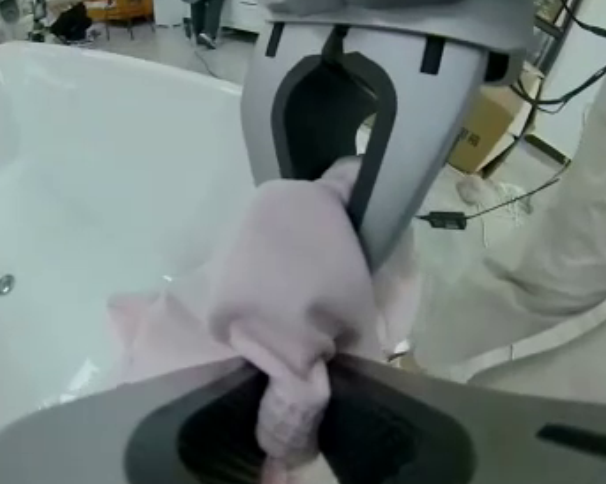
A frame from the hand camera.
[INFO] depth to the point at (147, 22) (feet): 9.3
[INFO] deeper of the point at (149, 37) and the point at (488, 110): point at (149, 37)
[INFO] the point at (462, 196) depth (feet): 4.1
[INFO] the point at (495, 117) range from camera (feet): 3.5
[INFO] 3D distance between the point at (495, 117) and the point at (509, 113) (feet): 0.2
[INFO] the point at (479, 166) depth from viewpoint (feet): 4.2
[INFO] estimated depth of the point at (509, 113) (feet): 3.3
